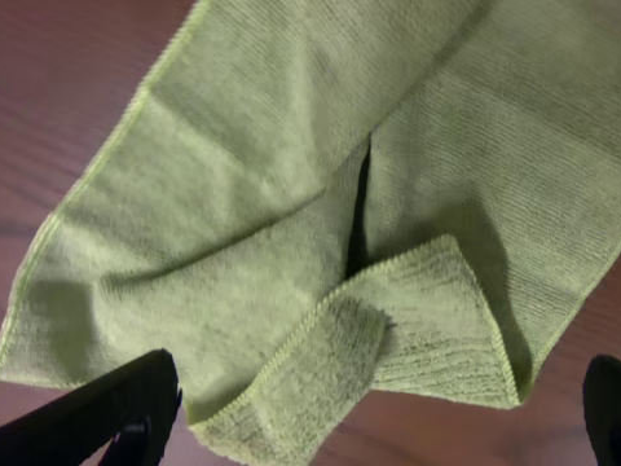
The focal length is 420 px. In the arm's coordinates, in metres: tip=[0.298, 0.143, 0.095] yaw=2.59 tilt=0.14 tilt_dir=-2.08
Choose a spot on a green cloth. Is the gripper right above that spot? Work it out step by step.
Green cloth: pixel (529, 109)
Going straight down, the gripper lands at: (377, 240)
Offset right in the picture ≈ 0.064 m
Offset up in the picture ≈ 0.060 m
Picture right, in the arm's axes = (cos(yaw), sin(yaw)) = (cos(2.59), sin(2.59)) = (-0.852, 0.524)
Picture up, in the arm's axes = (-sin(yaw), cos(yaw)) = (-0.524, -0.852)
Move = offset right * picture right + offset up * picture up = 0.064 * (-0.852, 0.524) + 0.060 * (-0.524, -0.852) = (-0.086, -0.018) m
New position = tip + move = (0.298, 0.143) + (-0.086, -0.018) = (0.212, 0.125) m
Length of the move = sqrt((-0.086)^2 + (-0.018)^2) = 0.088 m
Lined up (within 0.02 m)? 0.088 >= 0.02, so no
